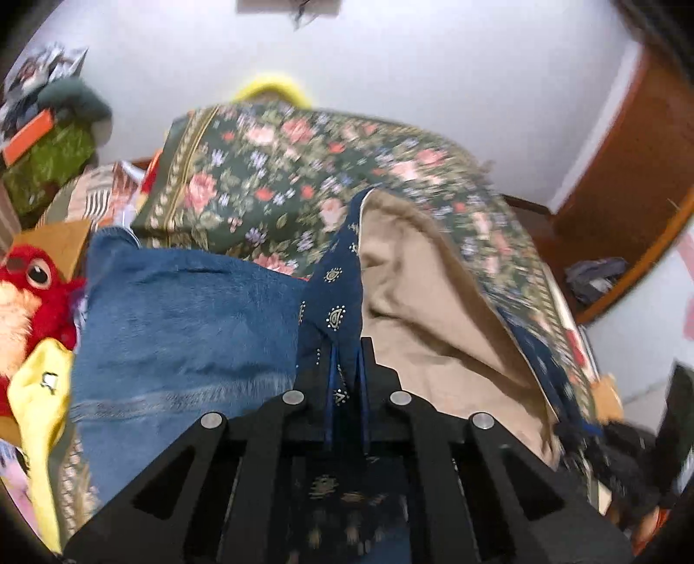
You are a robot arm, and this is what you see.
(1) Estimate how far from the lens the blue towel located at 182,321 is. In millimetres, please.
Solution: 166
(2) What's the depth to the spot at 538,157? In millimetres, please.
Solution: 1286
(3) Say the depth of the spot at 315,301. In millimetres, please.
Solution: 129
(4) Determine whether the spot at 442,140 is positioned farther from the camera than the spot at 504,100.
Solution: Nope
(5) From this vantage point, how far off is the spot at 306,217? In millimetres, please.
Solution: 351
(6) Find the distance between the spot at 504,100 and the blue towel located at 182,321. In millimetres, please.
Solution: 1586
